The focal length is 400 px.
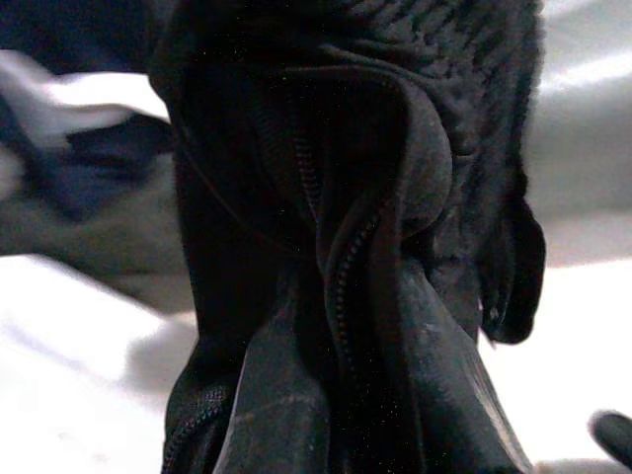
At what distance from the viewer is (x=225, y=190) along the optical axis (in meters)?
0.084

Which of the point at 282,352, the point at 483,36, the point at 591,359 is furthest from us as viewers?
the point at 591,359

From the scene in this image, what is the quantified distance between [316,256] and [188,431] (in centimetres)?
3.8

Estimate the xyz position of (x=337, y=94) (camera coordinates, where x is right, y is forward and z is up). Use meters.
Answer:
(0.003, 0.066, 0.023)

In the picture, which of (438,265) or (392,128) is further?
(438,265)

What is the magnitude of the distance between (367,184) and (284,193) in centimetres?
2.0

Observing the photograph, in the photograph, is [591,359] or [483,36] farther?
[591,359]

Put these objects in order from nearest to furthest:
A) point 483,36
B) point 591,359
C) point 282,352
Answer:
point 282,352 < point 483,36 < point 591,359

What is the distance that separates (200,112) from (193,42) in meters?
0.013

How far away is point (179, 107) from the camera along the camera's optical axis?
7.7 cm

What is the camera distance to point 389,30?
0.221ft

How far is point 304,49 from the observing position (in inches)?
2.60

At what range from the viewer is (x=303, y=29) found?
6.5 cm

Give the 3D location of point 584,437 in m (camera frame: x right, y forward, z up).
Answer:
(0.401, 0.606, -0.311)

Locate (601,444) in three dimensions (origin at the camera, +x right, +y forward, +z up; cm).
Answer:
(42.5, 60.2, -31.9)

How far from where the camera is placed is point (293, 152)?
0.072 m

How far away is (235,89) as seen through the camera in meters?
0.073

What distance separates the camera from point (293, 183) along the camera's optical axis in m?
0.075

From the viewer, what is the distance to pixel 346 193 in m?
0.067

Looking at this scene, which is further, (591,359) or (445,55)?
(591,359)

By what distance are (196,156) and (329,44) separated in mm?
35

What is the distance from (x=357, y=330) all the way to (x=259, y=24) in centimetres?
5.2
